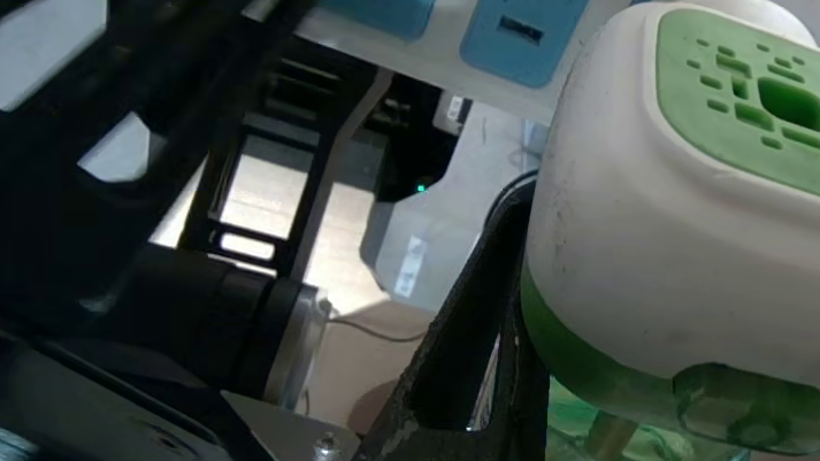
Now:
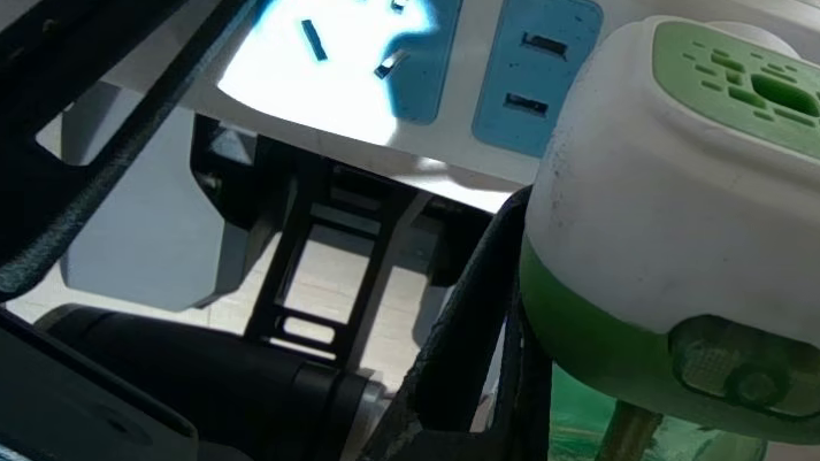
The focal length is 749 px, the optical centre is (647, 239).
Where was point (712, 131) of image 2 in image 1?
moved
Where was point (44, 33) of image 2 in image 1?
moved
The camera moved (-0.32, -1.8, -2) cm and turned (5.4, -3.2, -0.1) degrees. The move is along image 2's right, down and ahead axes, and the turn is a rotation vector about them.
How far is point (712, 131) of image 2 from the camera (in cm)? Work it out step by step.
Match in image 1: it moved, so can't triangulate
Depth ≈ 8.3 cm
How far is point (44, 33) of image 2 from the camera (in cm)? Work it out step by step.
Match in image 1: it moved, so can't triangulate
Depth ≈ 10.1 cm
